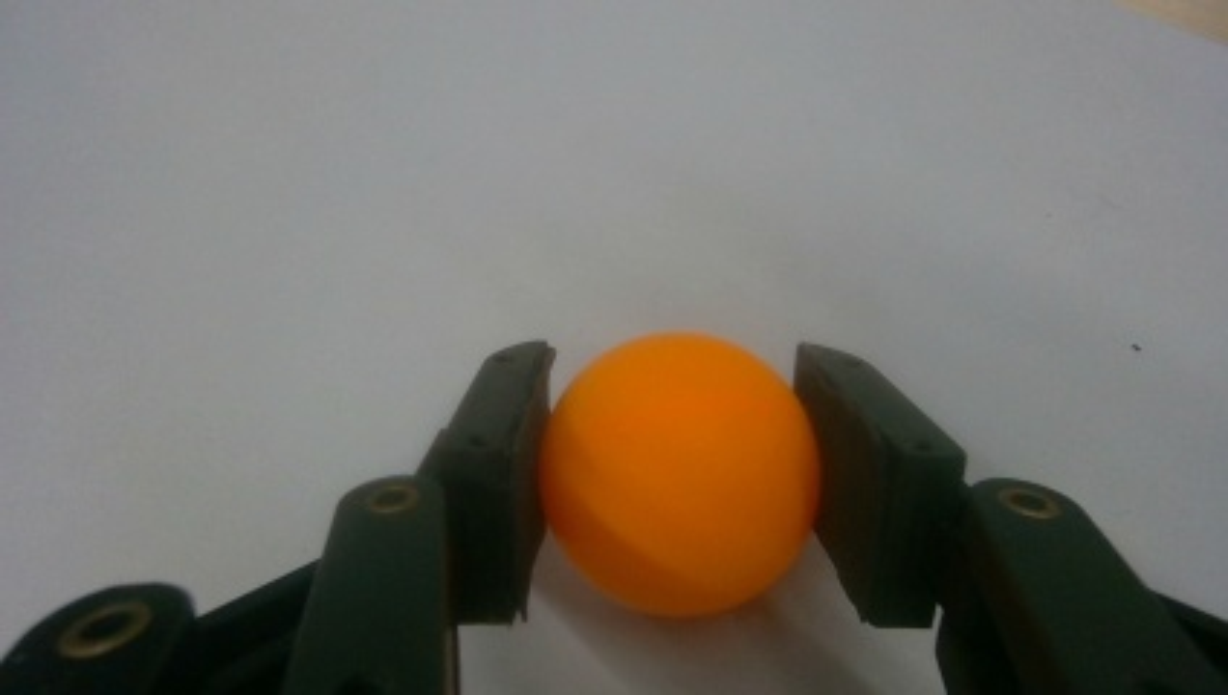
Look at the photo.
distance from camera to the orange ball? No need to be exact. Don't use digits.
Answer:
three inches
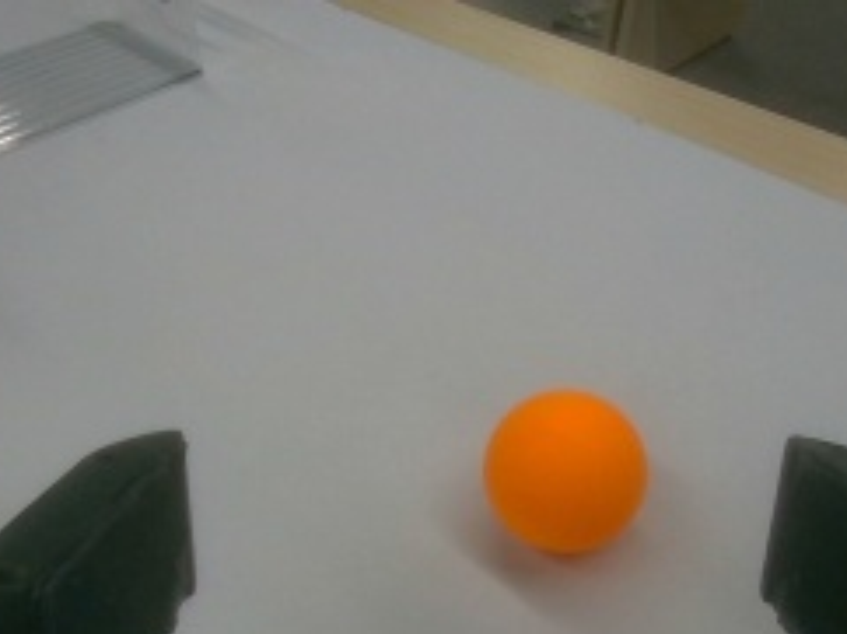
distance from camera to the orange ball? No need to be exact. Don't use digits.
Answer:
seven inches
